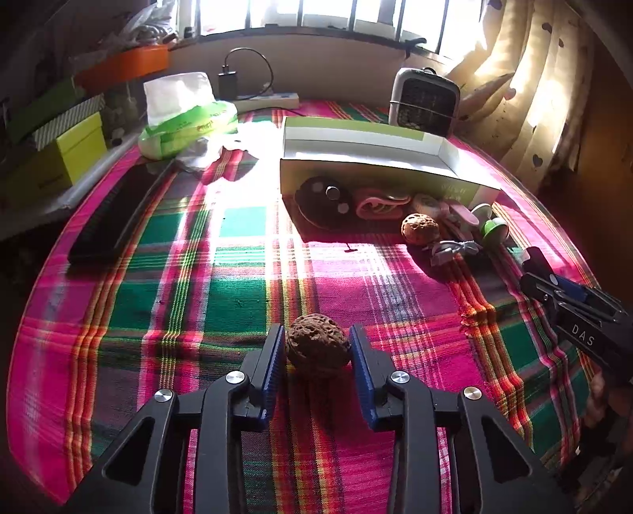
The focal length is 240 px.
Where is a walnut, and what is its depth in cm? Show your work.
Location: (317, 346)
Opposite edges: (294, 320), (337, 371)
Size in pixels = sqrt((337 - 294)^2 + (371 - 320)^2) = 67 px
Actual size ≈ 3.1 cm
Distance = focal length * actual size / size in pixels = 240 * 3.1 / 67 = 11.1 cm
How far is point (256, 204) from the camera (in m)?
0.200
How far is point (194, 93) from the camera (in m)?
0.247
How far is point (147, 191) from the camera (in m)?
0.191
